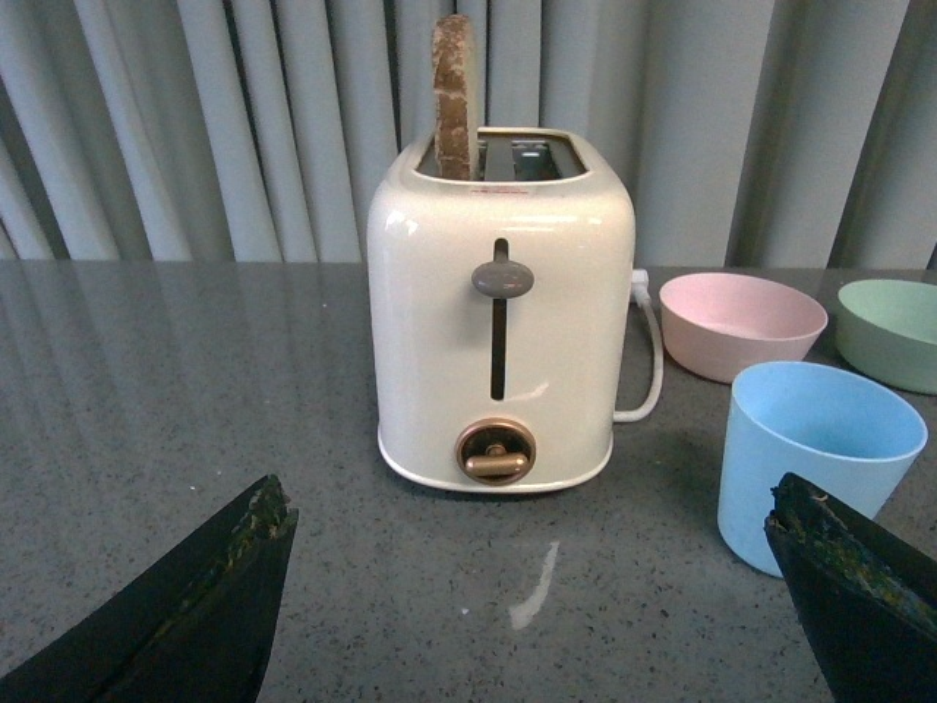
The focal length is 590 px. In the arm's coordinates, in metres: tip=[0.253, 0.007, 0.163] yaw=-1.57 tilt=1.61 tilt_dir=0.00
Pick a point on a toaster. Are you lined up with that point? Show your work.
Toaster: at (498, 324)
Spot straight below the gripper: below the picture
Offset right in the picture ≈ 0.006 m
Offset up in the picture ≈ 0.149 m
Picture right, in the arm's axes = (cos(yaw), sin(yaw)) = (cos(-1.57), sin(-1.57)) = (0.001, -1.000)
Picture up, in the arm's axes = (-sin(yaw), cos(yaw)) = (1.000, 0.001)
Move = offset right · picture right + offset up · picture up = 0.006 · (0.001, -1.000) + 0.149 · (1.000, 0.001) = (0.149, -0.006) m
Goal = tip + move = (0.253, 0.007) + (0.149, -0.006) = (0.402, 0.001) m
Distance to move = √(0.149² + (-0.006)²) = 0.149 m
Lined up (within 0.02 m)? 0.149 ≥ 0.02, so no
